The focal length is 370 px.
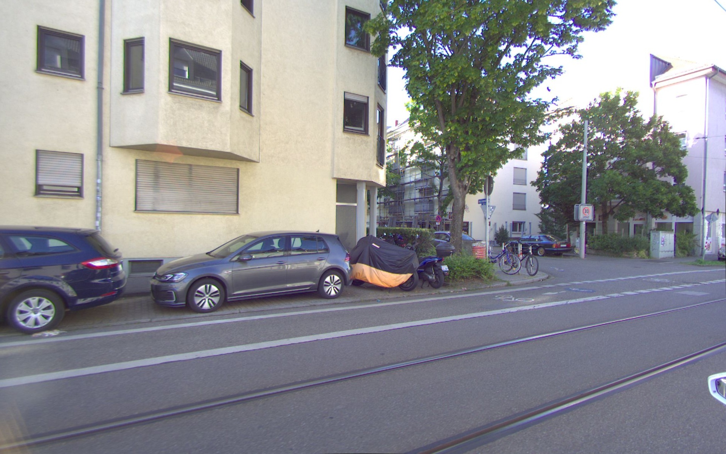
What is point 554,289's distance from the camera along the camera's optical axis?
9.52 meters

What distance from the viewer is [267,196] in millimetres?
11205

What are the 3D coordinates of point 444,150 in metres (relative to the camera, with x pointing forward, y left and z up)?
(11.06, -2.33, 2.26)

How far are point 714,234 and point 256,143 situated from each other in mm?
35967

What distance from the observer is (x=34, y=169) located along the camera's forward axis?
8.48 metres

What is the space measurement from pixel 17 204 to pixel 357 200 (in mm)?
8811

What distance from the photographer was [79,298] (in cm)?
577

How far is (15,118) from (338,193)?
963cm

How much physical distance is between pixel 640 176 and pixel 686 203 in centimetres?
297

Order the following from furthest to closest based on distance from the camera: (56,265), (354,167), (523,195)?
(523,195) → (354,167) → (56,265)

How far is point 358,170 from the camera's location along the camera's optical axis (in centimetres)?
1255

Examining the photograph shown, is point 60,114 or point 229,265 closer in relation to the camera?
point 229,265

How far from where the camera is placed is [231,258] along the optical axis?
7.21m

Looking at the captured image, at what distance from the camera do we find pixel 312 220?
39.3ft

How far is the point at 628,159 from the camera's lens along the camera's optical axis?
28.8m

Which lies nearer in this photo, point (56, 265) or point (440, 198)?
point (56, 265)

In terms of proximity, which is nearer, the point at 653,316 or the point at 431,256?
the point at 653,316

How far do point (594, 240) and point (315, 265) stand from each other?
23275 mm

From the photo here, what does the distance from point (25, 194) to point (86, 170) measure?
1265 mm

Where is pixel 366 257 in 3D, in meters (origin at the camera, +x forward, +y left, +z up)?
(9.49, -0.02, -0.69)

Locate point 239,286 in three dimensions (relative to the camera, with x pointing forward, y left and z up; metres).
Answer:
(7.21, 2.45, -1.06)

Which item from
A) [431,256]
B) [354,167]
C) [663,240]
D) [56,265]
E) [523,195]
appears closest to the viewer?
[56,265]

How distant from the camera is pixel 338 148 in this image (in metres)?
12.2
